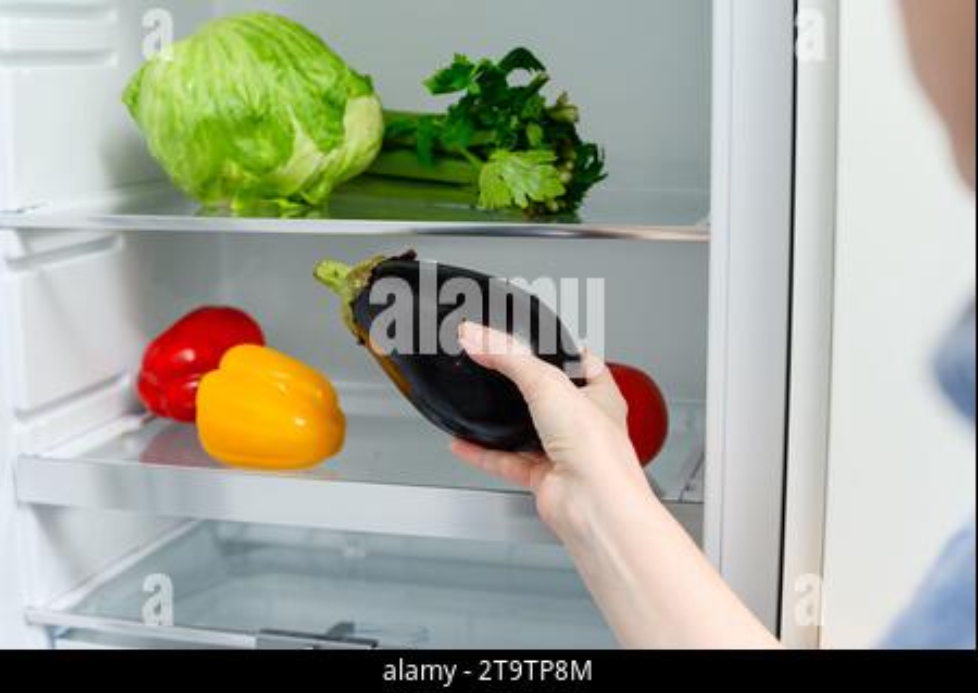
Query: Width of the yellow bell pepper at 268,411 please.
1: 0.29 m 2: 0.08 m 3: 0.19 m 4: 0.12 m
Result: 2
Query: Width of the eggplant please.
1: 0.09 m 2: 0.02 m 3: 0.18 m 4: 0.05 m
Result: 1
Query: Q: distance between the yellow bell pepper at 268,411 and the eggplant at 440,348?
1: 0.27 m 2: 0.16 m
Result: 2
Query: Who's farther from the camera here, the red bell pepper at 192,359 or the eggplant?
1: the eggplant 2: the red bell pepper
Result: 2
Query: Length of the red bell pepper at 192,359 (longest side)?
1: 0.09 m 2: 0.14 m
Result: 1
